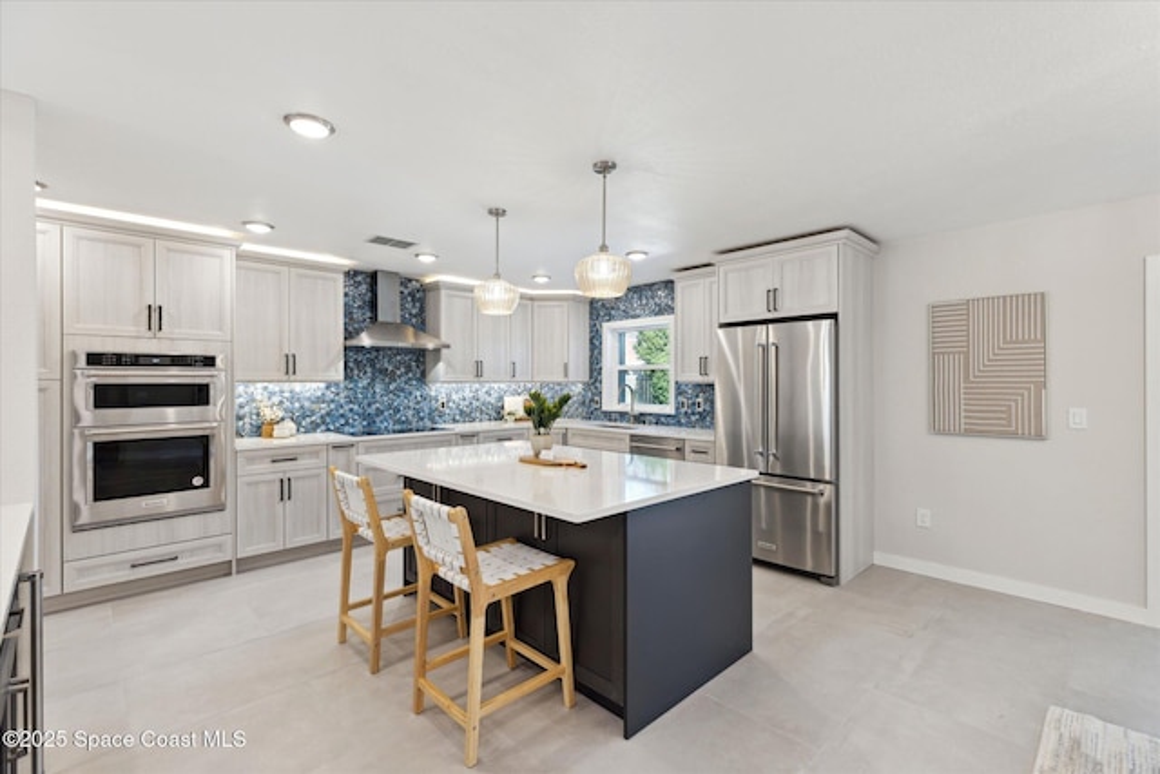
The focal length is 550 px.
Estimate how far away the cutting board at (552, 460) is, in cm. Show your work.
Opposite edges: (519, 459), (587, 464)
Physical size ≈ 37.4 cm
Size in pixels = √((587 - 519)² + (464 - 459)²) = 68 px
Distance from the camera = focal length · physical size / size in pixels = 550 · 37.4 / 68 = 302.5 cm
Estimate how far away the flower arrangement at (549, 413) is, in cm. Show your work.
Opposite edges: (524, 400), (571, 400)
Physical size ≈ 27.2 cm
Size in pixels = 571 - 524 = 47 px
Distance from the camera = focal length · physical size / size in pixels = 550 · 27.2 / 47 = 318.3 cm
